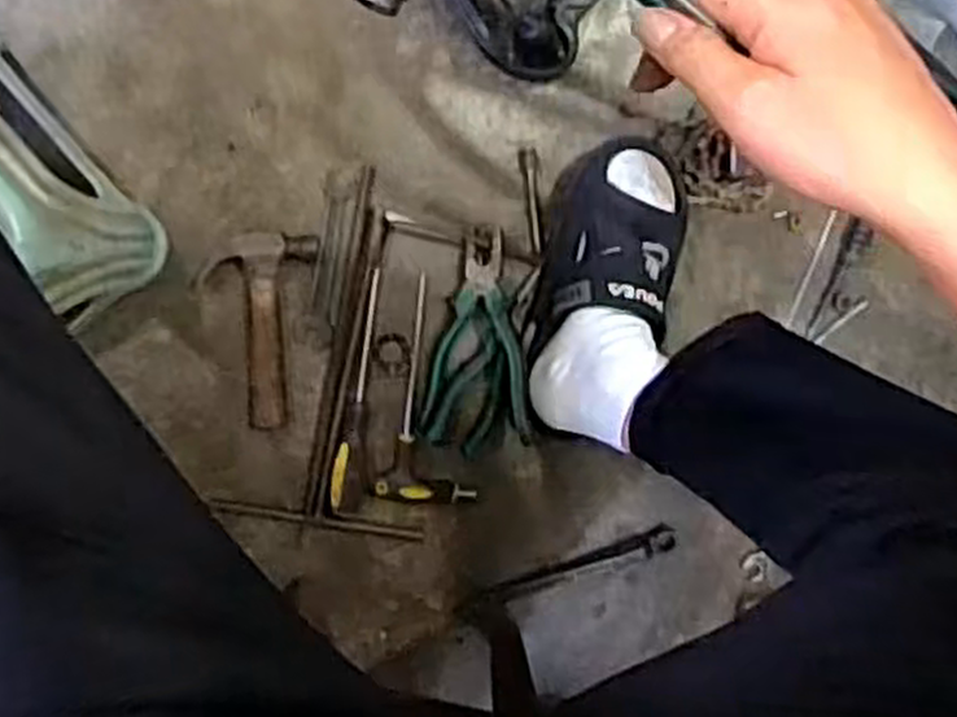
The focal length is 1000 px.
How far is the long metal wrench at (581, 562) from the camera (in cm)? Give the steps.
Edge pixels: (482, 593), (675, 534)
True size parallel to the image plane ≈ 19.1 cm
Apparent size = √((675 − 482)² + (593 − 534)²) = 202 px
Depth = focal length × true size ÷ apparent size = 1000 × 19.1 ÷ 202 = 94.6 cm
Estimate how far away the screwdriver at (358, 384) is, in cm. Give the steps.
Edge pixels: (379, 265), (342, 515)
True size parallel to the image plane ≈ 22.8 cm
Apparent size = √((379 − 342)² + (515 − 265)²) = 253 px
Depth = focal length × true size ÷ apparent size = 1000 × 22.8 ÷ 253 = 90.1 cm
